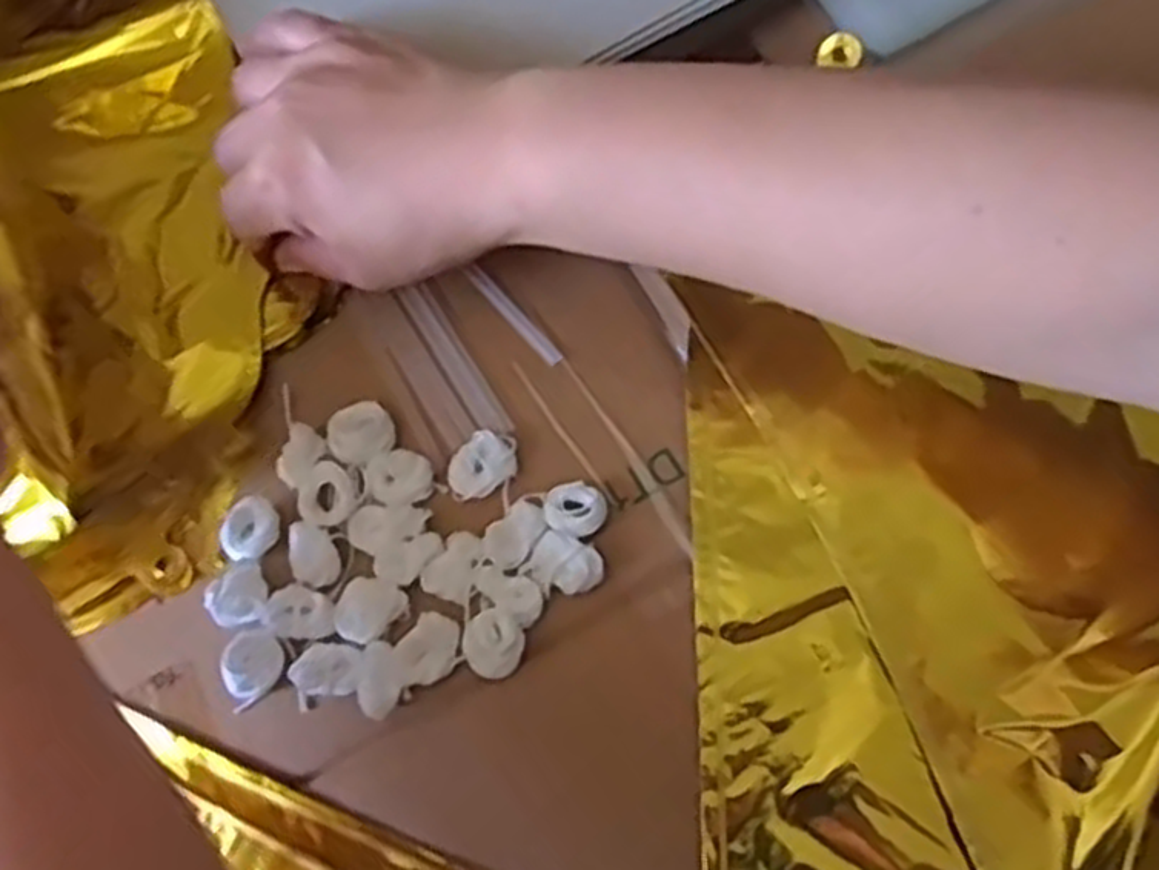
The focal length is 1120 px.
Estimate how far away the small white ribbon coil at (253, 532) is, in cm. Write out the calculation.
Opposite edges: (250, 495), (250, 560)
True size ≈ 2.3 cm
Apparent size = 560 − 495 = 65 px
Distance = focal length × true size / apparent size = 1120 × 2.3 / 65 = 39.6 cm
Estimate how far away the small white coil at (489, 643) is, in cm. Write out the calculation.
Opposite edges: (494, 607), (494, 680)
True size ≈ 2.4 cm
Apparent size = 680 − 607 = 73 px
Distance = focal length × true size / apparent size = 1120 × 2.4 / 73 = 36.8 cm
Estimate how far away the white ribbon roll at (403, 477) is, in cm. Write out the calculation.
Opposite edges: (363, 477), (434, 477)
True size ≈ 2.5 cm
Apparent size = 434 − 363 = 71 px
Distance = focal length × true size / apparent size = 1120 × 2.5 / 71 = 39.4 cm
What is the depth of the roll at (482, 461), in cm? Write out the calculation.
Opposite edges: (481, 429), (481, 499)
True size ≈ 2.4 cm
Apparent size = 499 − 429 = 70 px
Distance = focal length × true size / apparent size = 1120 × 2.4 / 70 = 38.4 cm
